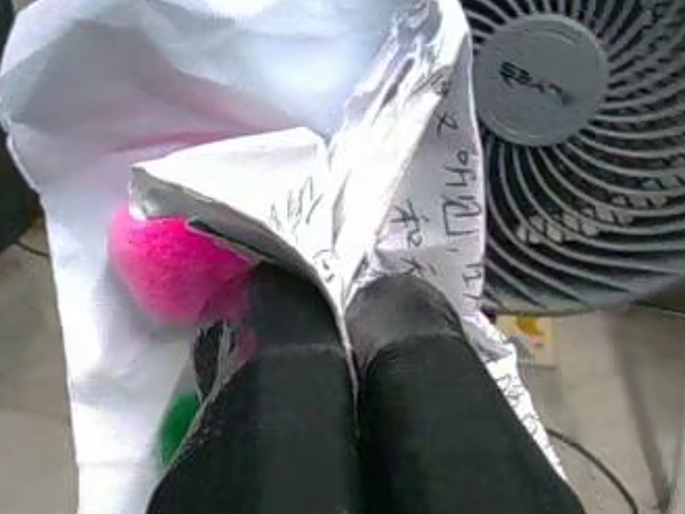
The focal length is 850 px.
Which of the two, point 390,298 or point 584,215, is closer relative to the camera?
point 390,298

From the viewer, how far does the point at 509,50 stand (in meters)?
0.39

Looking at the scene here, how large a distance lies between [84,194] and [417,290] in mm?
58

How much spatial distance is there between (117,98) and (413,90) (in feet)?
0.14

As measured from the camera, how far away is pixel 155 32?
108mm

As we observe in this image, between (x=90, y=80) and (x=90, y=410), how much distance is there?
0.156 ft

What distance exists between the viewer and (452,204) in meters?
0.11

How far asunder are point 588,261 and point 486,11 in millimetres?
134

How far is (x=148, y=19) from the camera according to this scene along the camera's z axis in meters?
0.11

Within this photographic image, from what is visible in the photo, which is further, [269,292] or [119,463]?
[119,463]

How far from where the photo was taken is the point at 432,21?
0.11m

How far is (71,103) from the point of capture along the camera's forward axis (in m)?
0.11

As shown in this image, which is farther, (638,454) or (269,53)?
(638,454)

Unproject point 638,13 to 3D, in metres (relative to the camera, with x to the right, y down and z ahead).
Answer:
(0.130, -0.108, 0.384)

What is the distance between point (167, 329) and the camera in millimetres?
119

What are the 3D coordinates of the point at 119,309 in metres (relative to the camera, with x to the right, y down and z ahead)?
(-0.033, 0.008, 0.119)

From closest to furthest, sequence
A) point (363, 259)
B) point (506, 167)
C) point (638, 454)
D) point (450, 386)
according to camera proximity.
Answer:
point (450, 386) < point (363, 259) < point (506, 167) < point (638, 454)

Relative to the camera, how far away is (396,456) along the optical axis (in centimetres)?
6.2

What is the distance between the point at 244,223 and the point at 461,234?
39 mm

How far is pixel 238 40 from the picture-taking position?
0.11 m

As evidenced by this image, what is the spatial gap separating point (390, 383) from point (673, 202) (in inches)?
14.99

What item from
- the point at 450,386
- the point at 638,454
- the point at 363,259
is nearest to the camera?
the point at 450,386

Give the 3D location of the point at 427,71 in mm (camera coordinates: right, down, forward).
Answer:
(10, -22, 102)
